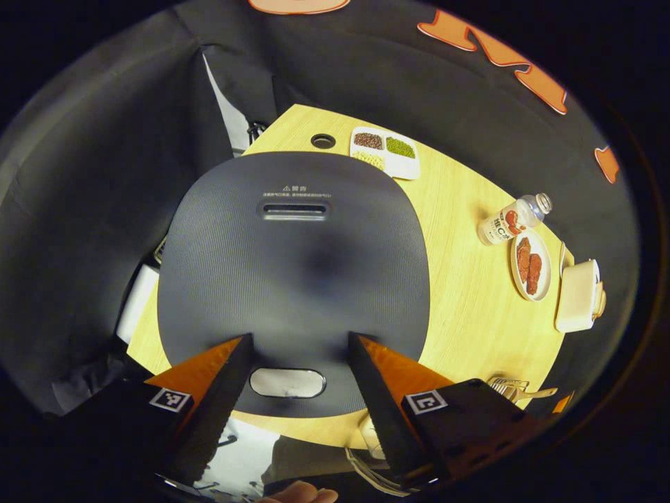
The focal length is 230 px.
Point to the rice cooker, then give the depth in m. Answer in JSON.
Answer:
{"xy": [293, 279], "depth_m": 0.155}

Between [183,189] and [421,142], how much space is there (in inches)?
38.23

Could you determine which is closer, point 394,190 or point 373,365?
point 373,365

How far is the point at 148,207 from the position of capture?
2.000 feet

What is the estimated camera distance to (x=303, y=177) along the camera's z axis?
0.178 m

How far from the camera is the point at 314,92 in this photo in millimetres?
504

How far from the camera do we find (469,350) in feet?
1.058

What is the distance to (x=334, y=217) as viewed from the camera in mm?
172

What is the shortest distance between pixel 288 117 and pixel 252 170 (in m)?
0.432

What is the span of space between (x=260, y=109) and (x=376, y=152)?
637 mm

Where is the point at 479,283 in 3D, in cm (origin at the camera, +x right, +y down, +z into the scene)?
(28.7, 6.7, 36.7)

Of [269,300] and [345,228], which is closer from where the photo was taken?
[269,300]

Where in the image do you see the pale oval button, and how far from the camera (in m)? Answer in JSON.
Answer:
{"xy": [287, 383], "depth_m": 0.135}

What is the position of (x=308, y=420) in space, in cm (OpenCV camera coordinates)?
(-2.7, 31.0, 26.0)

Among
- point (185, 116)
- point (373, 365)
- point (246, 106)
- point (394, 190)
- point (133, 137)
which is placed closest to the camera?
point (373, 365)

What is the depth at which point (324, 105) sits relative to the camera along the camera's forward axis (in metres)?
0.545

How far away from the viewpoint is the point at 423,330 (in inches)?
6.17

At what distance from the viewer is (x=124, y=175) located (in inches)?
15.81

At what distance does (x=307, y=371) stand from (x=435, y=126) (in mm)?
596
